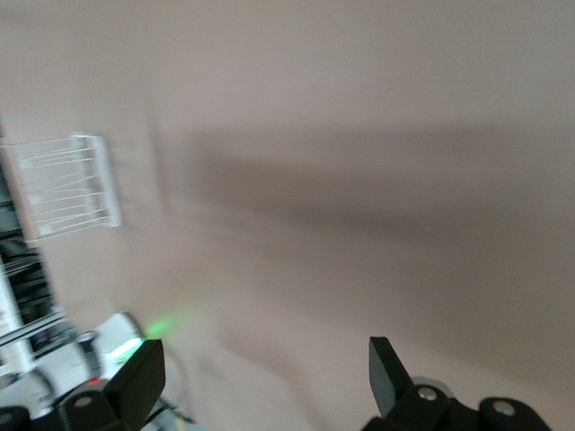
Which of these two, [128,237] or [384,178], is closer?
[384,178]

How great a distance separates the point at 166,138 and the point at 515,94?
1.850ft

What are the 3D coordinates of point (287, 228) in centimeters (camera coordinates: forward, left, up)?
(53.8, 0.3, -1.8)

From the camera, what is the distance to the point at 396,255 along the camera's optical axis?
43.9cm

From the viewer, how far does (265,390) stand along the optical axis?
0.696 meters

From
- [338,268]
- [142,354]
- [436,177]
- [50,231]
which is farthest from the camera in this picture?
[50,231]

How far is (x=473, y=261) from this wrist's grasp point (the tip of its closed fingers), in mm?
308

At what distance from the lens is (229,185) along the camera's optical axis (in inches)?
23.29

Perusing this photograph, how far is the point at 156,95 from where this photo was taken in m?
0.647

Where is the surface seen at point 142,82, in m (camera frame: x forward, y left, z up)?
(0.663, 0.283, 0.259)

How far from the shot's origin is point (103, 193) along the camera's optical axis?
0.885 meters

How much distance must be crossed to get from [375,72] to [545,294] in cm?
29.6

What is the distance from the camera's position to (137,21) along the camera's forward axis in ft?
2.042

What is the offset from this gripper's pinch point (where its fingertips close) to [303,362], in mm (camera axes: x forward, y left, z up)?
(438, -34, -193)

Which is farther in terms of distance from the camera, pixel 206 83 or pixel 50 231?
pixel 50 231

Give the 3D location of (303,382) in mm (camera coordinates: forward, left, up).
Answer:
(619, -24, -297)

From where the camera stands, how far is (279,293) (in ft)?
1.936

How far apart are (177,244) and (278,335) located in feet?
0.970

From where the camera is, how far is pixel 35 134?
3.550ft

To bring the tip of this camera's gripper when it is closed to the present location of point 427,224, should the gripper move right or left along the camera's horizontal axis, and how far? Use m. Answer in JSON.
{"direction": "right", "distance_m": 0.171}

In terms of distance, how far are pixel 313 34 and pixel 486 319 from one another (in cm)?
39.4

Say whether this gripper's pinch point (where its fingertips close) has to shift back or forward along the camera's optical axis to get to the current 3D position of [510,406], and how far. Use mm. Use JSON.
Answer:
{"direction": "back", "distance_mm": 70}

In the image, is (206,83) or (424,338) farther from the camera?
(206,83)

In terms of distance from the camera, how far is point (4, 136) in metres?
1.281

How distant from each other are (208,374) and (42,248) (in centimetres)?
101.8

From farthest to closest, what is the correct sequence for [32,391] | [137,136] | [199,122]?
[32,391] > [137,136] > [199,122]

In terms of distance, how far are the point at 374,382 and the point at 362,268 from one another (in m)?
0.344
